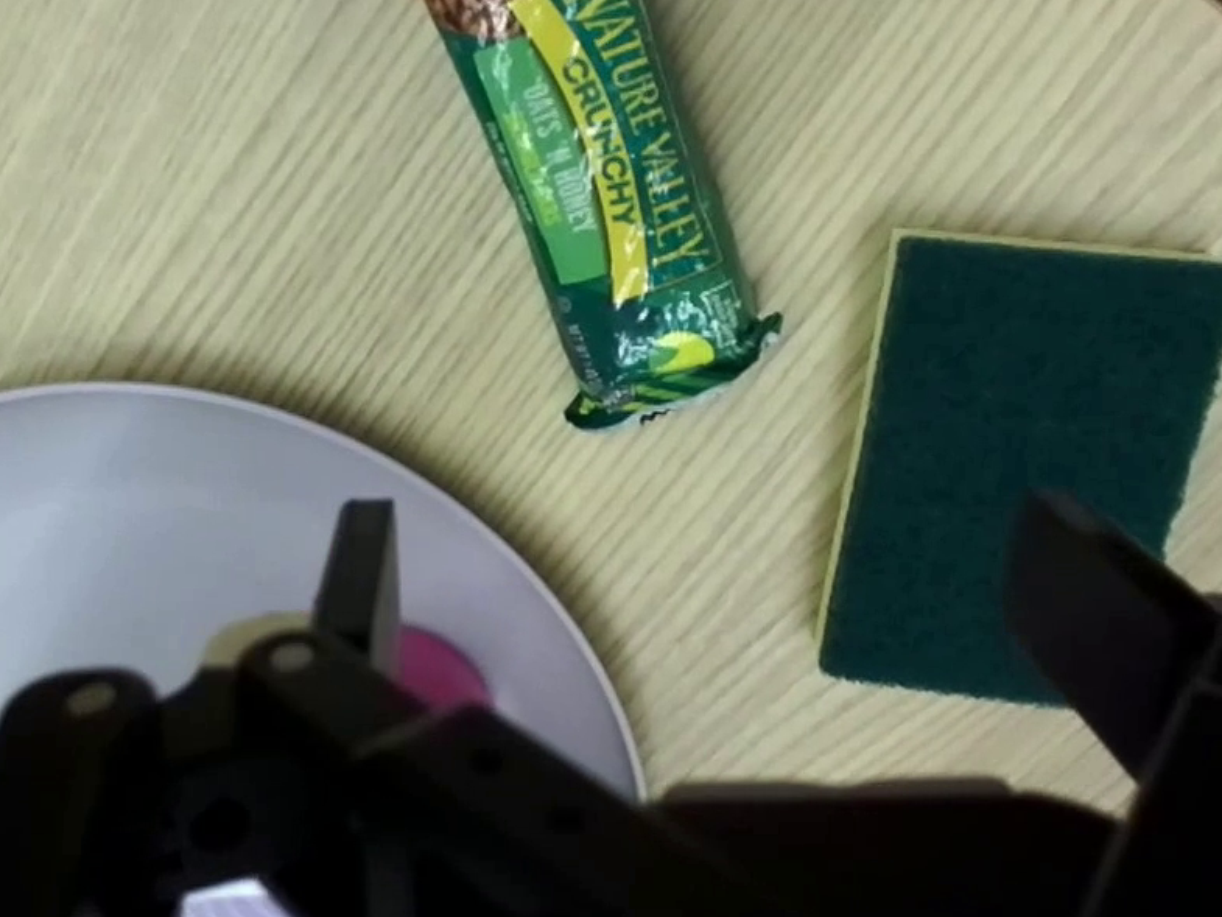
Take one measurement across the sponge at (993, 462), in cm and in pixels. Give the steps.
Physical span ≈ 7.2 cm
Opposite edges: (858, 436), (1184, 499)
Span in pixels = √((1184 - 858)² + (499 - 436)²) = 332 px
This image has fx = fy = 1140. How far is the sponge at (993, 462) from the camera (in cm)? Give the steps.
Distance = focal length · physical span / span in pixels = 1140 · 7.2 / 332 = 24.7 cm
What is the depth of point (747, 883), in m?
0.078
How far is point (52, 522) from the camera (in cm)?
30.7
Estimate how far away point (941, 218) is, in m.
0.260
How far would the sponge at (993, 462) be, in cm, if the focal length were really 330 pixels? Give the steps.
Distance = focal length · physical span / span in pixels = 330 · 7.2 / 332 = 7.2 cm
